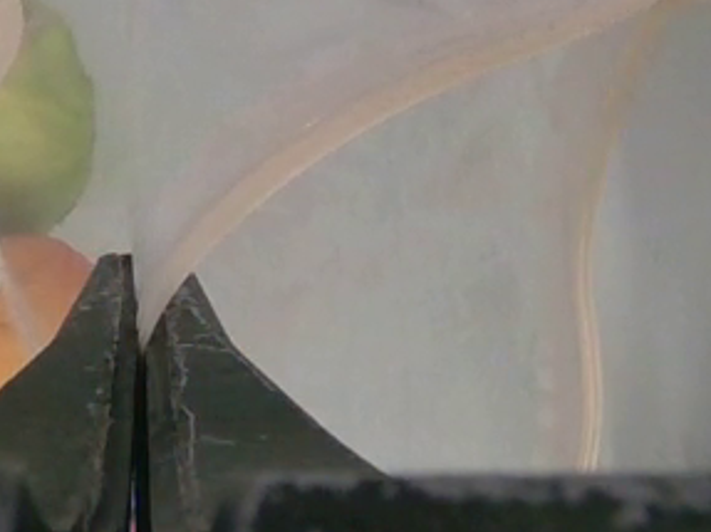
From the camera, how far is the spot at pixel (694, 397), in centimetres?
56

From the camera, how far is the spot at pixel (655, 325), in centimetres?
54

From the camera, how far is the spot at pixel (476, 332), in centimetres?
48

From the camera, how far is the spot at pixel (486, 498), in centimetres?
4

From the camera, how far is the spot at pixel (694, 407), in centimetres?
56

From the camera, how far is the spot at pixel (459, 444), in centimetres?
47

